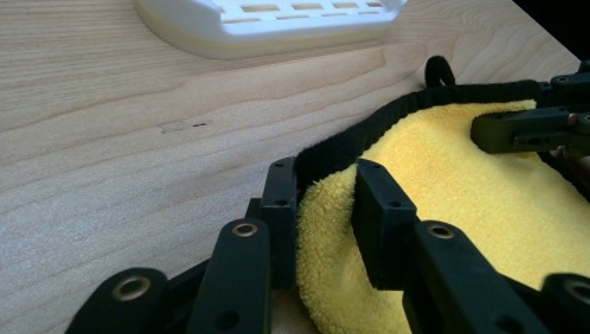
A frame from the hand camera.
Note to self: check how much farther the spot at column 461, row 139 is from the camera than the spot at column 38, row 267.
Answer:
83 mm.
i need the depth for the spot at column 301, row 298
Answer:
The depth is 84 mm.
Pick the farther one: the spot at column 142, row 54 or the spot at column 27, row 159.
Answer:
Probably the spot at column 142, row 54.
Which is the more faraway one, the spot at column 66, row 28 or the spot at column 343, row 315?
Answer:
The more distant is the spot at column 66, row 28.
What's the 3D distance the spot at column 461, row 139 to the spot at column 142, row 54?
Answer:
Estimated: 159 mm.
